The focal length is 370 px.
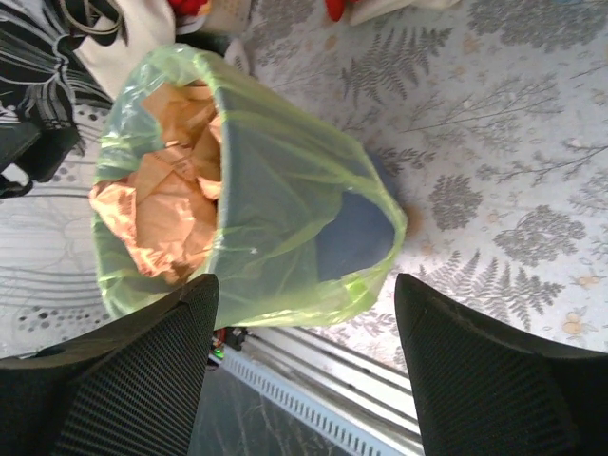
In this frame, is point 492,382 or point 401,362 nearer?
point 492,382

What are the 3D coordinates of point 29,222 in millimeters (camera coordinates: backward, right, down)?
(-748, -566, -21)

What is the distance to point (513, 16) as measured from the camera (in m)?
0.369

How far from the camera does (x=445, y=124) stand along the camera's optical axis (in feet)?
1.353

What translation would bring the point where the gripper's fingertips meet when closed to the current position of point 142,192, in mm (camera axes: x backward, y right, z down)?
(-160, -137, -53)

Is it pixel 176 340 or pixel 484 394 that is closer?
pixel 484 394

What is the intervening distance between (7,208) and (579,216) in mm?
920

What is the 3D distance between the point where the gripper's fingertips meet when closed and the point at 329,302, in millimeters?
178

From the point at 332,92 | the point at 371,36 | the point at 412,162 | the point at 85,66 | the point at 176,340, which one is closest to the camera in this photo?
the point at 176,340

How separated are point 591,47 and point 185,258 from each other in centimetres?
40.6

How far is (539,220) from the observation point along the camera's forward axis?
0.348 m

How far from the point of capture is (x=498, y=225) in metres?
0.372

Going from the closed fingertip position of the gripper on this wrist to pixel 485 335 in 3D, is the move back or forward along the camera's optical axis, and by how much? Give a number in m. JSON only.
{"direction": "back", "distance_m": 0.068}

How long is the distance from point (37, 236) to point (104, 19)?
17.83 inches

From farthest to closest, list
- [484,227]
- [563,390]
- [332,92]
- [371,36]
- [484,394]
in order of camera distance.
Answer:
[332,92]
[371,36]
[484,227]
[484,394]
[563,390]

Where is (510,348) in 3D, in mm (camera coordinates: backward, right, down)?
(-71, 40, 22)

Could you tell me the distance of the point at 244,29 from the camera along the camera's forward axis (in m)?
0.672

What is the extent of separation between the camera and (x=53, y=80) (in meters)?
0.740

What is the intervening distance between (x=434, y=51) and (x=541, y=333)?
324mm

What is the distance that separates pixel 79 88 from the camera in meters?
0.776

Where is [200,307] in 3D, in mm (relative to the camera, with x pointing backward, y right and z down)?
(-124, -35, 25)

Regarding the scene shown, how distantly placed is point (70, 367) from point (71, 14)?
804mm

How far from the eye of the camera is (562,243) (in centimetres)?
33.5

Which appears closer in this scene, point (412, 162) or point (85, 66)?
point (412, 162)

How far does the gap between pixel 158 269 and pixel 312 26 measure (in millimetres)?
441

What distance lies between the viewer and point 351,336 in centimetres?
48.9

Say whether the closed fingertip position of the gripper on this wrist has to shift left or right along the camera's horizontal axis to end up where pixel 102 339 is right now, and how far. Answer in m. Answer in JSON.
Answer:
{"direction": "left", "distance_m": 0.045}
